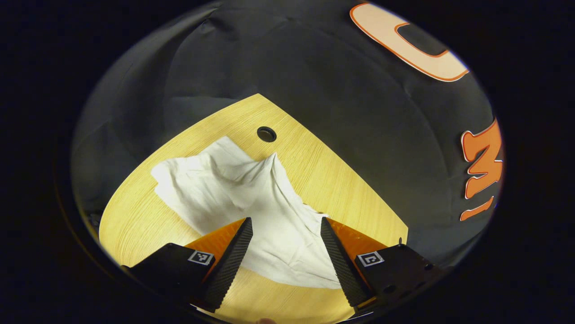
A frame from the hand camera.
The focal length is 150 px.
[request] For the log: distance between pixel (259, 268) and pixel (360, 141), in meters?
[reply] I get 0.448 meters.
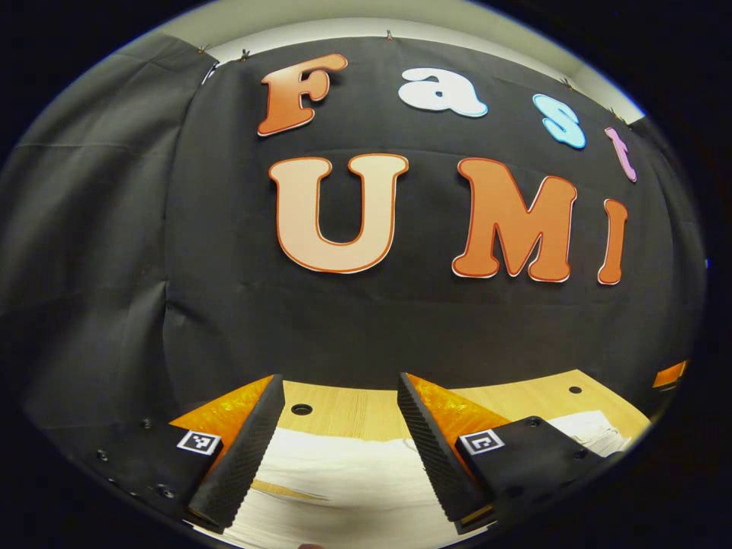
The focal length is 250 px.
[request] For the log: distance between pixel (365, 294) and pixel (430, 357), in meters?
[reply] I get 0.262 meters.
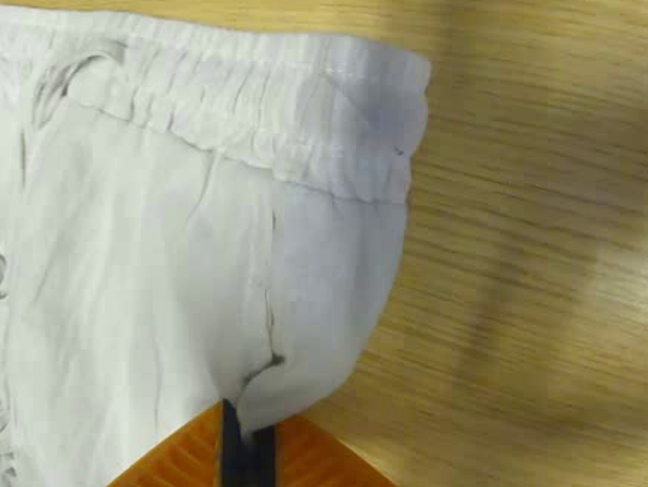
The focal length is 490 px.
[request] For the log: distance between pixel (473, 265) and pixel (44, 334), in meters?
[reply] I get 0.189 meters.
